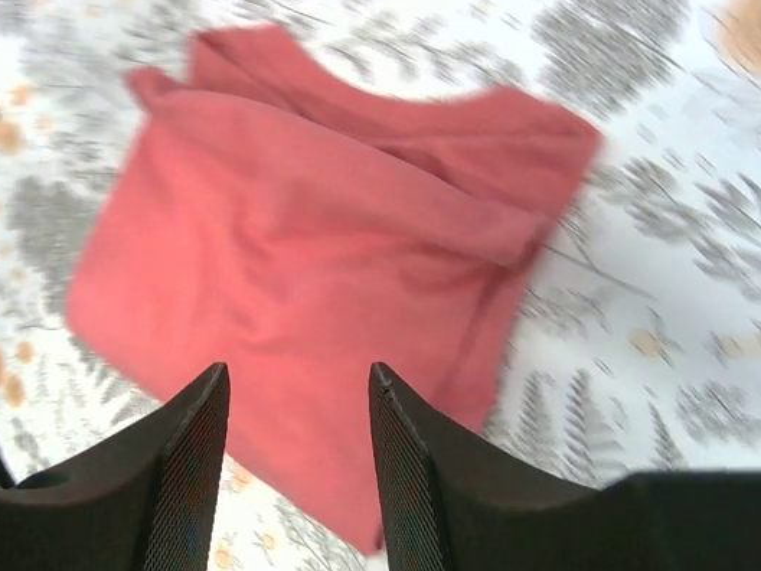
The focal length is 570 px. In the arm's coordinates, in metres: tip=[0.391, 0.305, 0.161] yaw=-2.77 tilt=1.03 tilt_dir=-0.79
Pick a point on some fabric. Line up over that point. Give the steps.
Fabric: at (346, 229)
Going straight down, the gripper lands at: (464, 351)
Offset right in the image ≈ -0.054 m
Offset up in the image ≈ 0.059 m
Image right, in the arm's axes = (cos(yaw), sin(yaw)) = (cos(-2.77), sin(-2.77)) = (-0.932, -0.363)
Image up, in the arm's axes = (-sin(yaw), cos(yaw)) = (0.363, -0.932)
Move = offset right * image right + offset up * image up = -0.054 * (-0.932, -0.363) + 0.059 * (0.363, -0.932) = (0.072, -0.035) m
New position = tip + move = (0.391, 0.305) + (0.072, -0.035) = (0.463, 0.270) m
Length of the move = sqrt(0.072^2 + (-0.035)^2) = 0.080 m
Already lined up (within 0.02 m)? 0.080 >= 0.02, so no
